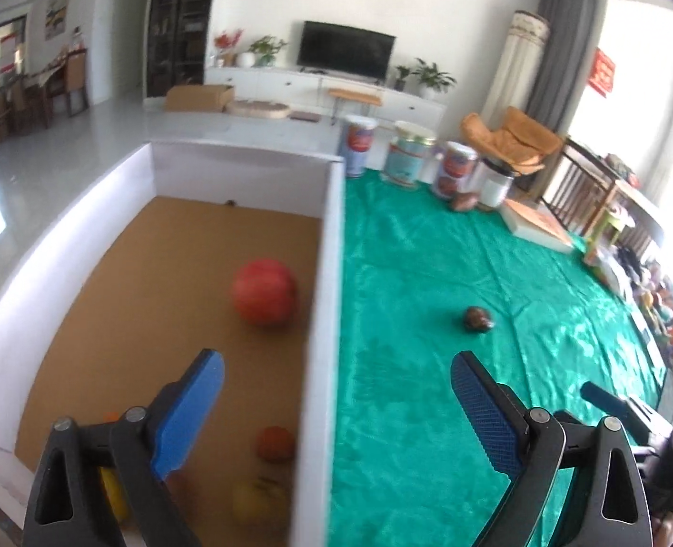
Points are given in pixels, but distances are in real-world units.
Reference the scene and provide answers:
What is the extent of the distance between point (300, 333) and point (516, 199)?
2401mm

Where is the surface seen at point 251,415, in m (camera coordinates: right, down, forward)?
(-0.073, 0.122, 0.224)

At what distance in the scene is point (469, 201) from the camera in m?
0.55

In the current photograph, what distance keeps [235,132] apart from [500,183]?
6.670 ft

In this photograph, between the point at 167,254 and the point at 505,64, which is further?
the point at 505,64

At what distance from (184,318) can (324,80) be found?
106.74 inches

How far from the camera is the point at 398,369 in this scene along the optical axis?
290 millimetres

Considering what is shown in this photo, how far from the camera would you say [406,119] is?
2490 mm

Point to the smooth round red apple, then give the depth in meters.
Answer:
(263, 298), 0.262 meters

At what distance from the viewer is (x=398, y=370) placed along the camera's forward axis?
29.0 centimetres

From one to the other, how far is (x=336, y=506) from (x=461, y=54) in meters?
3.22

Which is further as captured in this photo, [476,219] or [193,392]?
[476,219]

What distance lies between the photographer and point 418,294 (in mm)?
372

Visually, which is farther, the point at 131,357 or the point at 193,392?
the point at 131,357

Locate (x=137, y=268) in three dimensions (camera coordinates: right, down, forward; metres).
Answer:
(-0.243, -0.006, 0.301)

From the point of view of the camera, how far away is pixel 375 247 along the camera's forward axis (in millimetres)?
421

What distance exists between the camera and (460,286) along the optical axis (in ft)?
1.32

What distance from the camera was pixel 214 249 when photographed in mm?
350
